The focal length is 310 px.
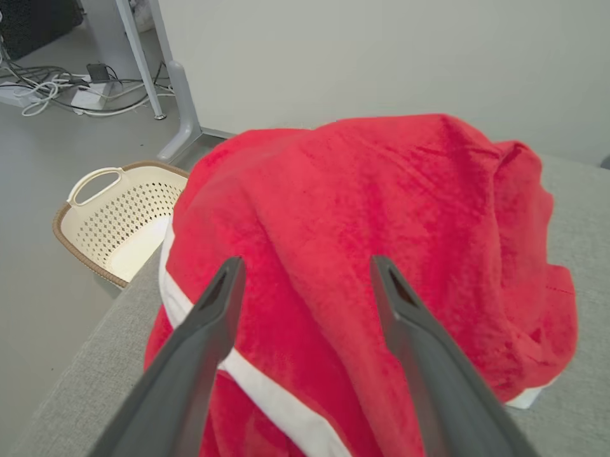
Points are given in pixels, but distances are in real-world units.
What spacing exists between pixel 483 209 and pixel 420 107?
1.810 feet

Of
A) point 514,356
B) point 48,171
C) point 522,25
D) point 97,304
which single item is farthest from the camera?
point 48,171

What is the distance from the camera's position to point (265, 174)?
0.147 meters

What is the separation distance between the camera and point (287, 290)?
13.4cm

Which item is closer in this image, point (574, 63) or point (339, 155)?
point (339, 155)

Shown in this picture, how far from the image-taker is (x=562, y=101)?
51.4 centimetres

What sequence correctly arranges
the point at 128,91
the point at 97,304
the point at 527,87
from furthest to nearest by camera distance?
the point at 128,91, the point at 97,304, the point at 527,87

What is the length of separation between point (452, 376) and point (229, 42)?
0.738 metres

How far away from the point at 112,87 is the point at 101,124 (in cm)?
26.8

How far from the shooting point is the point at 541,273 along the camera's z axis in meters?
0.144

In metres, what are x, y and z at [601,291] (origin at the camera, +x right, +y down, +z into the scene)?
(0.201, 0.042, 0.195)

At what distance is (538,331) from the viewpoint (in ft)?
0.461

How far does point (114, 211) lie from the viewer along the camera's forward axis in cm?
61.5

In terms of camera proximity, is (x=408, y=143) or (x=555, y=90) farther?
(x=555, y=90)

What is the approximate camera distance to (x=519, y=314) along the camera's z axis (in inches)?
5.36

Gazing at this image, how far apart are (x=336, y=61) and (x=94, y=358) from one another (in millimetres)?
606

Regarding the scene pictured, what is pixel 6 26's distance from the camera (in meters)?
1.173

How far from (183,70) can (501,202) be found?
2.548 feet

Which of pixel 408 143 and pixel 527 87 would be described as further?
pixel 527 87

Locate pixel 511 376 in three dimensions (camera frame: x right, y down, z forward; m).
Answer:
(0.084, 0.060, 0.119)

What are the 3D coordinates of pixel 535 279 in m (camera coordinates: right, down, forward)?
(0.111, 0.025, 0.143)

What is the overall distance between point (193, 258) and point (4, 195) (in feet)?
3.550

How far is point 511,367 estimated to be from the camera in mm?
118
